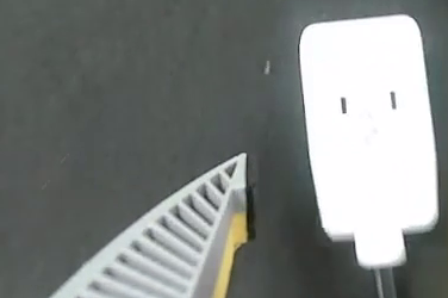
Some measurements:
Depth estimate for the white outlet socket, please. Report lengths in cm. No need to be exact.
12
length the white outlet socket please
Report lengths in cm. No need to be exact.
6
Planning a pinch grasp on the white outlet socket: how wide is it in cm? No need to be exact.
3
